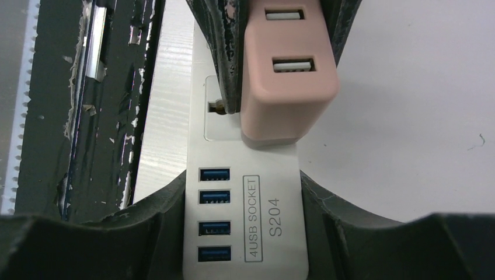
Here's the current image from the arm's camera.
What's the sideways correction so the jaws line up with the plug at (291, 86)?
Maybe 1.4 centimeters right.
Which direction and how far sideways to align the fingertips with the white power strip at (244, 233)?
About 0.1 centimeters right, I think.
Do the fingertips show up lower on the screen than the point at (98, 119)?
Yes.
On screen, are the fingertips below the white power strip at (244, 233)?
No.
